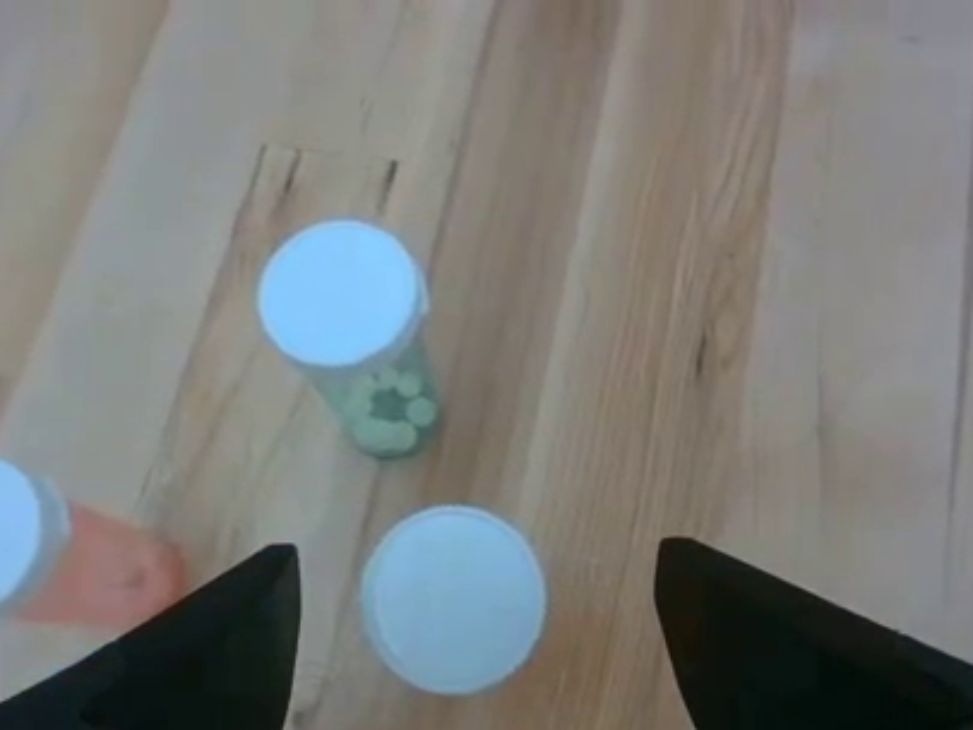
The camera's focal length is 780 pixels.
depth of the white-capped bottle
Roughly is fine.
Close to 0.11 meters.
